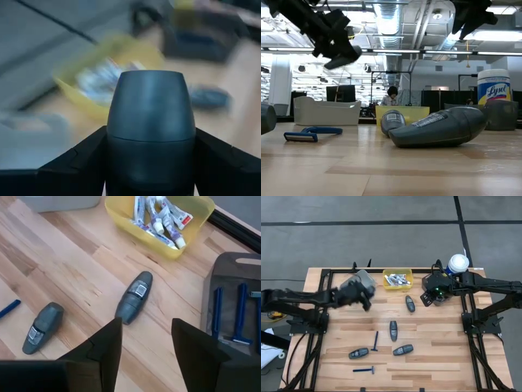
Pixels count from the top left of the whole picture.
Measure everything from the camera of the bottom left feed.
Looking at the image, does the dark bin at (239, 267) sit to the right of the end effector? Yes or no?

yes

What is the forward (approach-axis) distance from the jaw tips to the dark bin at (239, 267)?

Roughly 0.231 meters ahead of the tips.

